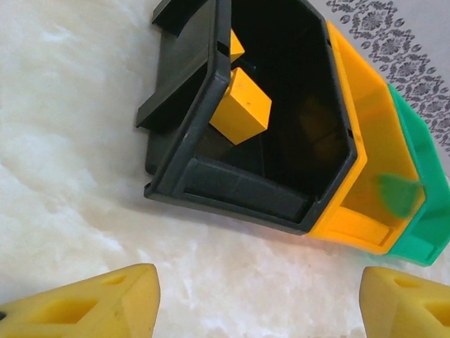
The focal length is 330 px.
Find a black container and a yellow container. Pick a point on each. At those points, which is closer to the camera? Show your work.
Black container: pixel (223, 184), depth ~ 17.3 cm
Yellow container: pixel (357, 220), depth ~ 25.6 cm
Compare the depths: 17.3 < 25.6
Closer to the camera: black container
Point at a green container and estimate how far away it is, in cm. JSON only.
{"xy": [436, 222], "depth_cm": 38.6}
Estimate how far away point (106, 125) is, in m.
0.18
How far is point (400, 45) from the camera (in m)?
0.52
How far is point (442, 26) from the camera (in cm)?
48.4
